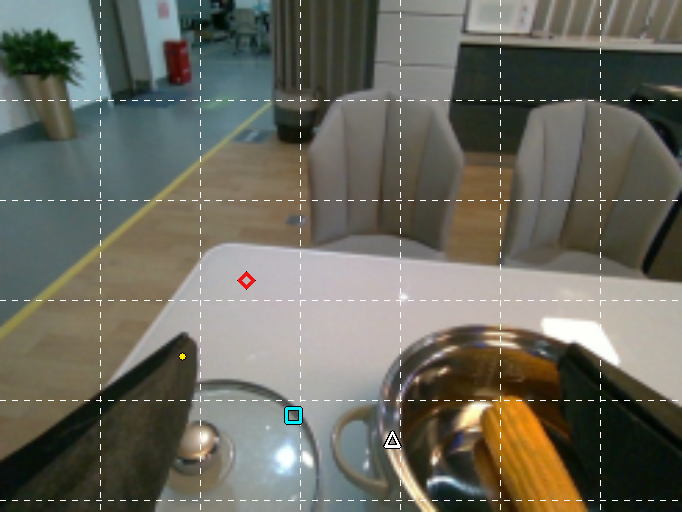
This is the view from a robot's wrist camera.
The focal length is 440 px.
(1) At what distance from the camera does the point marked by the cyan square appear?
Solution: 50.6 centimetres.
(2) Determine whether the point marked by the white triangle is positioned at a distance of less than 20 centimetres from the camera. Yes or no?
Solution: No.
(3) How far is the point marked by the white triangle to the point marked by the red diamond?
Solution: 47.8 centimetres.
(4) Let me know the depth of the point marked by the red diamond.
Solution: 76.4 centimetres.
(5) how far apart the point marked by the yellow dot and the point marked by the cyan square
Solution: 44.8 centimetres.
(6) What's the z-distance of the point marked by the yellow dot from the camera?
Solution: 9.0 centimetres.
